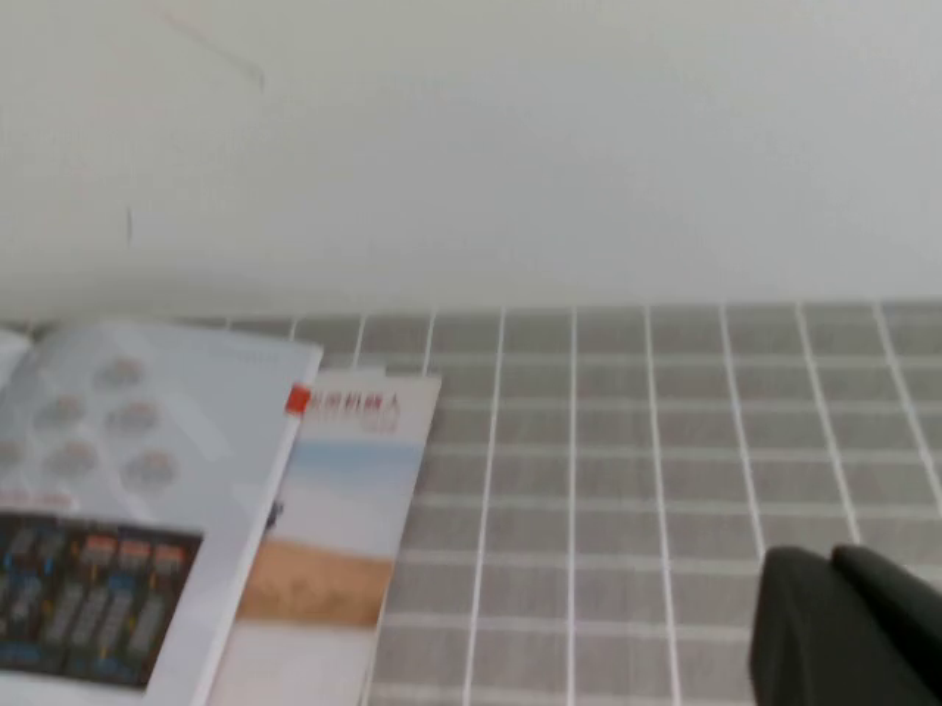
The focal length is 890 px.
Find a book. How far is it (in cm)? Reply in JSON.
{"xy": [302, 639], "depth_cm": 44.5}
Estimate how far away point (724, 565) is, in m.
0.460
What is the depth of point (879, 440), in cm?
51.0
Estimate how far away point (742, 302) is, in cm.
59.8
